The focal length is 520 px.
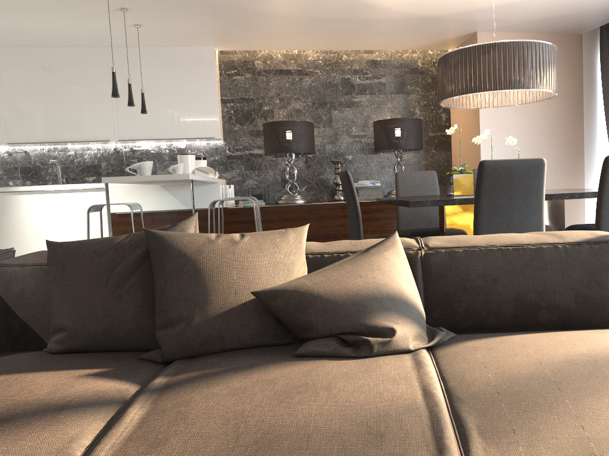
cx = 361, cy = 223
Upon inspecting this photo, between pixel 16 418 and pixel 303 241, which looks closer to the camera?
pixel 16 418

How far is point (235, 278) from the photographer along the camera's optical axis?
1444 mm

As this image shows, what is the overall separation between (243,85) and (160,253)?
5.24m

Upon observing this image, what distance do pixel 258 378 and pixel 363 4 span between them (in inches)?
169

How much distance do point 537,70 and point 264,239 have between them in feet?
7.97

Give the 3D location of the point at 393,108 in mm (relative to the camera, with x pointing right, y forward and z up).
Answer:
(400, 6652, 1450)

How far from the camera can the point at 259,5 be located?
4.66m

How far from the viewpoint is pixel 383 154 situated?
6667mm

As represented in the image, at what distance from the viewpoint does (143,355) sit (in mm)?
1371

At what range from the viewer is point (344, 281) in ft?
4.61

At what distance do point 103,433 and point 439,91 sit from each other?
310 cm

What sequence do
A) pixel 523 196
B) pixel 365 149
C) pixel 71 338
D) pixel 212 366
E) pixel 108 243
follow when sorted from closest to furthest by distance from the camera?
pixel 212 366 < pixel 71 338 < pixel 108 243 < pixel 523 196 < pixel 365 149

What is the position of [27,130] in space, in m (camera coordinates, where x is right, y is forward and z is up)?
(-3.62, 5.66, 1.00)

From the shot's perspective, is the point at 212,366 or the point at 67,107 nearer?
the point at 212,366

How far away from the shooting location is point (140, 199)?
5561mm

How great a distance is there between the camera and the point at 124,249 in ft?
5.09

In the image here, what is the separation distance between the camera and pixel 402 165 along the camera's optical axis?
20.8ft

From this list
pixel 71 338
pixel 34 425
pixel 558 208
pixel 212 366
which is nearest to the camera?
pixel 34 425

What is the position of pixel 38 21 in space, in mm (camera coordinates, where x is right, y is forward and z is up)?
(-2983, 4825, 1858)

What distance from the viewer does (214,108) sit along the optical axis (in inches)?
235

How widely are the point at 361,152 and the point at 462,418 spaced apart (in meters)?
5.77

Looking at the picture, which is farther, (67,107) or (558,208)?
(67,107)

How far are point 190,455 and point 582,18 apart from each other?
19.1 feet
